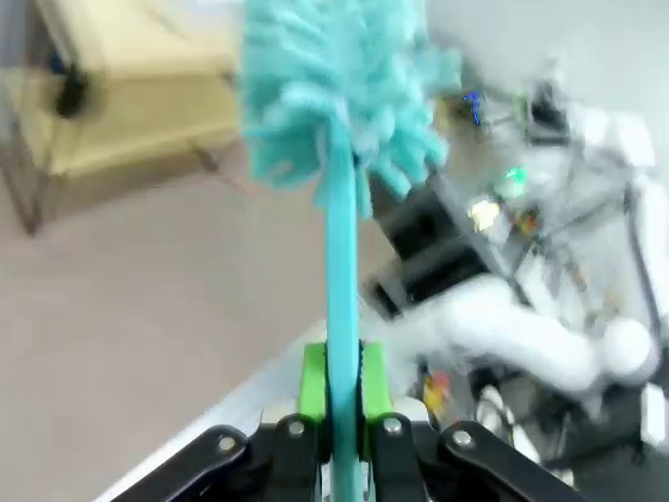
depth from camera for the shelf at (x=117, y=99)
58.8cm
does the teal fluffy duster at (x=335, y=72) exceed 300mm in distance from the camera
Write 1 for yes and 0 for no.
0
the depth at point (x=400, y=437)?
9.9cm
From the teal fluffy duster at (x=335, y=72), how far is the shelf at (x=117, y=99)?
58.5cm
